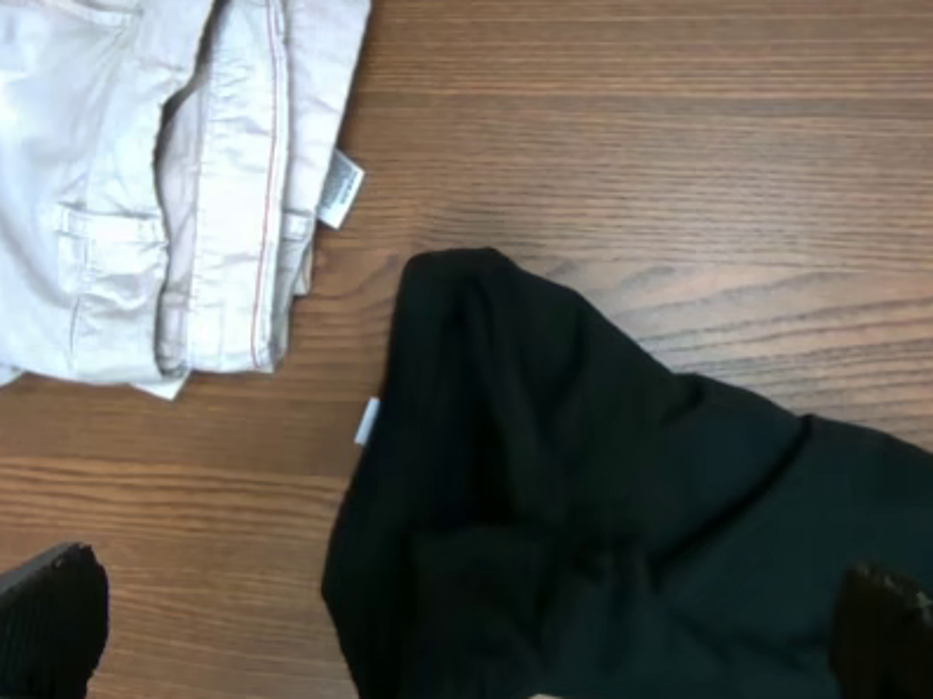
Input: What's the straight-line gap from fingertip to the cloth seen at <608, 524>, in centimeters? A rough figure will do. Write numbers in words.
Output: Thirty centimetres
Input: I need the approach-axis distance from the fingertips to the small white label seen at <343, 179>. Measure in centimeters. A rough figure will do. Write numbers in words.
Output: Thirty-three centimetres
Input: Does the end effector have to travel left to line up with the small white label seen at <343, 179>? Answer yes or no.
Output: Yes
